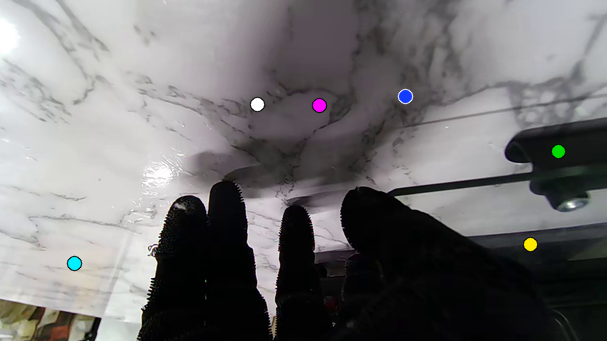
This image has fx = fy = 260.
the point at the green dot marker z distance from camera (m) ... 0.109
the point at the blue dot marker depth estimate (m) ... 0.100
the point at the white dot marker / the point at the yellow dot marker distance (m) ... 0.244
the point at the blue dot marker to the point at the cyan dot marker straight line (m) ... 0.315
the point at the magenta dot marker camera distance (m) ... 0.103
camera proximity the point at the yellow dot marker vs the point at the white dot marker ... point at the white dot marker
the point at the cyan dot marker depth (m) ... 0.245
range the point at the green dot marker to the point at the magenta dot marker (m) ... 0.105
